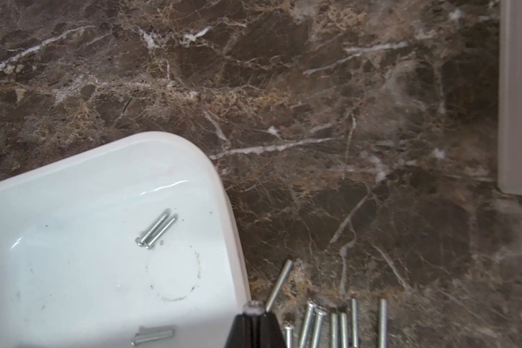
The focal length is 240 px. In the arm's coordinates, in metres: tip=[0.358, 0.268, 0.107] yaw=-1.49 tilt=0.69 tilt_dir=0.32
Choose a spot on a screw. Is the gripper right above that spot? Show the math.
Screw: pixel (309, 303)
Spot straight below the gripper: (275, 288)
Error right in the picture ≈ 0.024 m
Error up in the picture ≈ -0.009 m
Picture right, in the arm's axes = (cos(yaw), sin(yaw)) = (cos(-1.49), sin(-1.49)) = (0.081, -0.997)
Picture up, in the arm's axes = (-sin(yaw), cos(yaw)) = (0.997, 0.081)
Move = error right × picture right + error up × picture up = 0.024 × (0.081, -0.997) + (-0.009) × (0.997, 0.081) = (-0.007, -0.025) m
Goal = tip + move = (0.358, 0.268) + (-0.007, -0.025) = (0.351, 0.243) m
Length of the move = √((-0.007)² + (-0.025)²) = 0.026 m
Lined up (within 0.02 m)? 0.026 ≥ 0.02, so no
